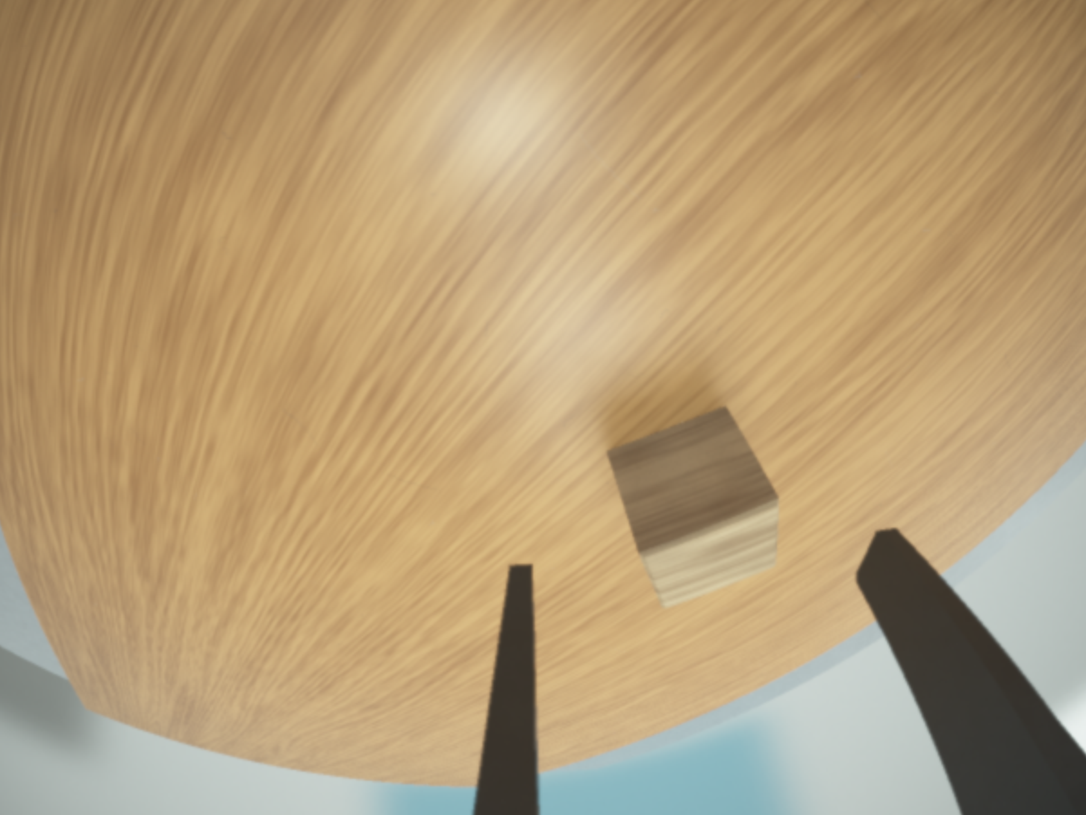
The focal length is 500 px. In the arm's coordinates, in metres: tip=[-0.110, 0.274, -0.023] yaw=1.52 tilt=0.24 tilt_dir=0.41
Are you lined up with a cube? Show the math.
Cube: at (698, 506)
Where the gripper would land: (620, 346)
Offset right in the image ≈ 0.018 m
Offset up in the image ≈ -0.034 m
Image right, in the arm's axes = (cos(yaw), sin(yaw)) = (cos(1.52), sin(1.52)) = (0.051, 0.999)
Image up, in the arm's axes = (-sin(yaw), cos(yaw)) = (-0.999, 0.051)
Move = offset right × image right + offset up × image up = 0.018 × (0.051, 0.999) + (-0.034) × (-0.999, 0.051) = (0.035, 0.016) m
New position = tip + move = (-0.110, 0.274) + (0.035, 0.016) = (-0.075, 0.290) m
Length of the move = √(0.035² + 0.016²) = 0.038 m
Lined up (within 0.02 m)? 0.038 ≥ 0.02, so no
